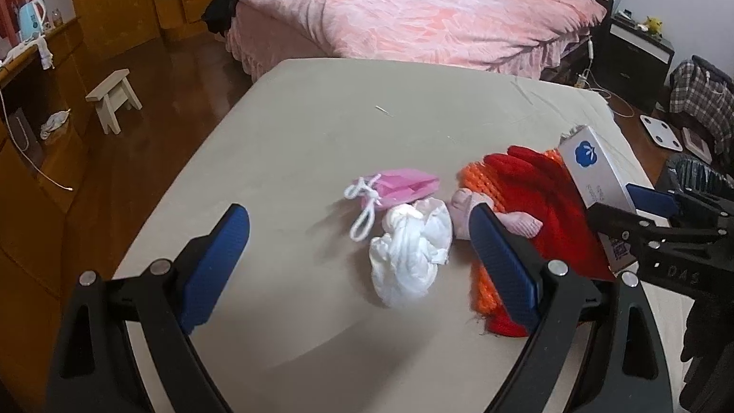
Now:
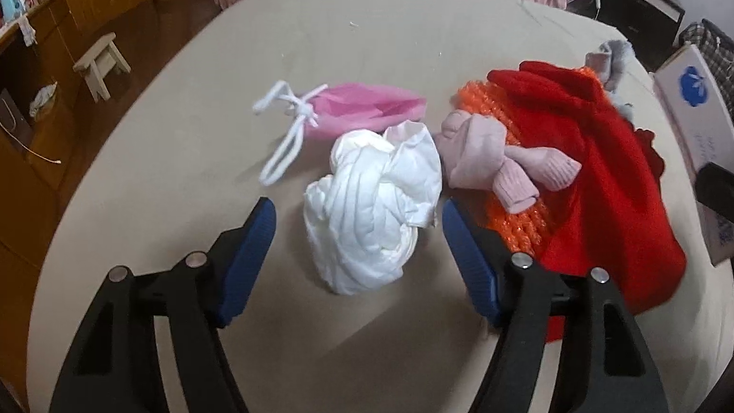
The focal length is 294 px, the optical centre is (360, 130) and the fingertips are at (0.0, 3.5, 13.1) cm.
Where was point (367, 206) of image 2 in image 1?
[413, 251]
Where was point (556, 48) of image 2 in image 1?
[542, 124]
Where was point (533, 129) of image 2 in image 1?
[513, 199]
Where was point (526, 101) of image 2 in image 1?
[510, 178]
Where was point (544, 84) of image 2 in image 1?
[523, 166]
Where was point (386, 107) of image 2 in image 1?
[415, 187]
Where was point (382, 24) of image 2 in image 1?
[403, 109]
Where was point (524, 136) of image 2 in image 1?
[507, 203]
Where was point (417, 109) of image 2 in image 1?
[433, 184]
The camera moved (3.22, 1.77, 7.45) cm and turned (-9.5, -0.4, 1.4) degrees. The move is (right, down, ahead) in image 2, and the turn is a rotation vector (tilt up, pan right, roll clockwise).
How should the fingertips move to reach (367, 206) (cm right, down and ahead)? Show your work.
In image 1: (413, 251)
Lens distortion: too large to triangulate
Estimated depth ~ 9.7 cm
Right of the camera = (x - centre x) * depth / focal length = (367 - 360) * 9.7 / 294 = 0.2 cm
Down from the camera = (y - centre y) * depth / focal length = (206 - 130) * 9.7 / 294 = 2.5 cm
From the fingertips = (right, down, depth) - fingertips = (0.2, 2.5, 9.7) - (0.0, 3.5, 13.1) = (0.2, -1.0, -3.4) cm
Between the fingers? maybe
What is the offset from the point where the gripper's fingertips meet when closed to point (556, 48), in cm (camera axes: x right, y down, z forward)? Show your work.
In image 1: (542, 124)
Lens distortion: too large to triangulate
Estimated depth ~ 24.5 cm
Right of the camera ~ 20.3 cm
Down from the camera ~ -8.4 cm
From the fingertips = (right, down, depth) - fingertips = (20.3, -8.4, 24.5) - (0.0, 3.5, 13.1) = (20.3, -11.9, 11.4) cm
Between the fingers? no
